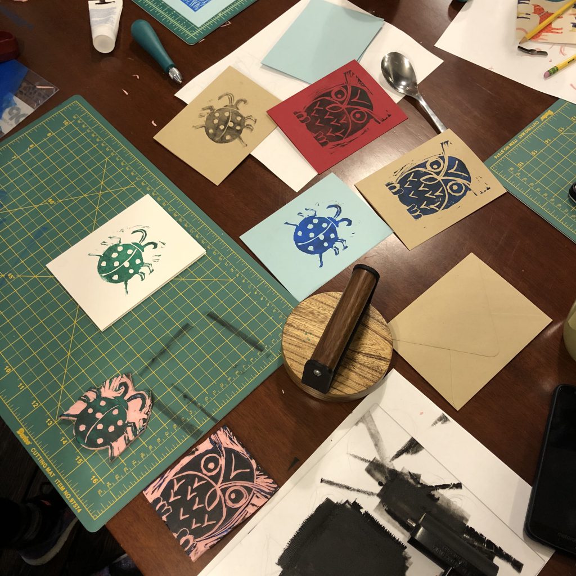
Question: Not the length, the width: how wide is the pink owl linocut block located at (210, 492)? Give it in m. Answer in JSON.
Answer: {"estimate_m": 0.086}

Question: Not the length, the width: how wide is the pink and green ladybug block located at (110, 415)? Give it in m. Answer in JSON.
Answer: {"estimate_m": 0.069}

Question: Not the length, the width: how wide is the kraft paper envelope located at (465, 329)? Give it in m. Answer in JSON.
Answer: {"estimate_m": 0.119}

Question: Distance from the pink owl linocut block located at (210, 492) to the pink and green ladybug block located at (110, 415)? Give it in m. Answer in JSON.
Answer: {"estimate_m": 0.133}

